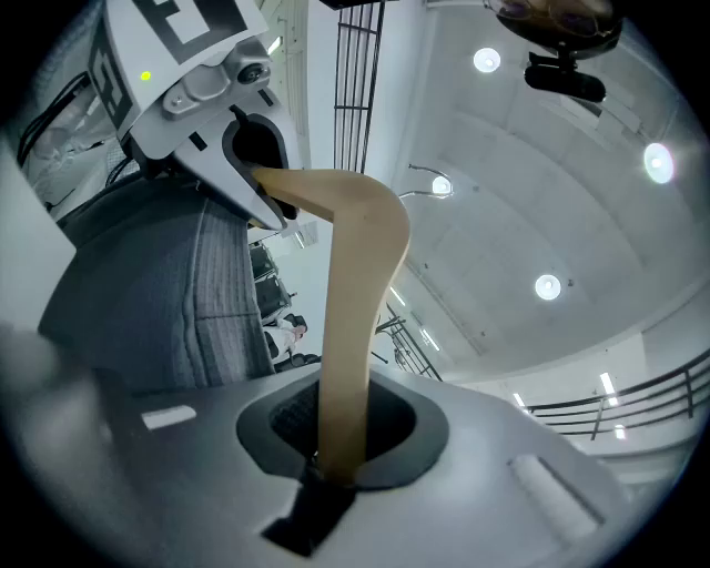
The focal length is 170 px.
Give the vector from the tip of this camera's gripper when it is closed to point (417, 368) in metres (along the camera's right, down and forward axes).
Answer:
(1.984, 2.698, 4.566)

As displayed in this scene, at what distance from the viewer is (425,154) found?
3.773 metres

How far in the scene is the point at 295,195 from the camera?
0.111 metres

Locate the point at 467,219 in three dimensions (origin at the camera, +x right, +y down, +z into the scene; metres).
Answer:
(3.069, -1.664, 3.874)

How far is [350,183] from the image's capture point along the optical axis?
11.1cm

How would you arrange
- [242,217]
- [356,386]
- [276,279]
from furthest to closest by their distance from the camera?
[276,279] → [242,217] → [356,386]

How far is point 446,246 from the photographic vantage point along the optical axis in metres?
4.893

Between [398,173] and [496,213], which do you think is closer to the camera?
[496,213]

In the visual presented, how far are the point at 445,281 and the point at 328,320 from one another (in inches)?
248.99

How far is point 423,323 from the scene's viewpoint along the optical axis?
7.042 metres

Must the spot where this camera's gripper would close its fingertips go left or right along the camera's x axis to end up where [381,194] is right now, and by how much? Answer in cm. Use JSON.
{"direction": "right", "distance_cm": 2.6}

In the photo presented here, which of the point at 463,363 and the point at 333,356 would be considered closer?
the point at 333,356

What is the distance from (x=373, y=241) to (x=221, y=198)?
109 millimetres

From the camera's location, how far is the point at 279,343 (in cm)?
258.9

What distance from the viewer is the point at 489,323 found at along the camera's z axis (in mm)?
4354

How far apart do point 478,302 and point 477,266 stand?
47.36 inches

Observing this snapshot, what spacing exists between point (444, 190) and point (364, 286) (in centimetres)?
469.1

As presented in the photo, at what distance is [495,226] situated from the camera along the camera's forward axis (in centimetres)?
334.0

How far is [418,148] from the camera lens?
12.396ft

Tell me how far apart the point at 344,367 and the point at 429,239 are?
5922mm

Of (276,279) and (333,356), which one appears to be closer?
(333,356)

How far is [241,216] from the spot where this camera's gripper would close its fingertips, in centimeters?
13.3

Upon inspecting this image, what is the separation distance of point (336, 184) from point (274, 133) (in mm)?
73

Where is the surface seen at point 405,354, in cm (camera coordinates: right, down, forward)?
(160.7, 231.6, 486.7)

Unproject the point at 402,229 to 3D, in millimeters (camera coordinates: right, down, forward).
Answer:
(30, -32, 100)

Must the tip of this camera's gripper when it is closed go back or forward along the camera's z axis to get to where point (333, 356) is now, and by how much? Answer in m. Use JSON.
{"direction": "back", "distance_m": 0.025}

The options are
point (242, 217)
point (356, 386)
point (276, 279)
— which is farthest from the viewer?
point (276, 279)
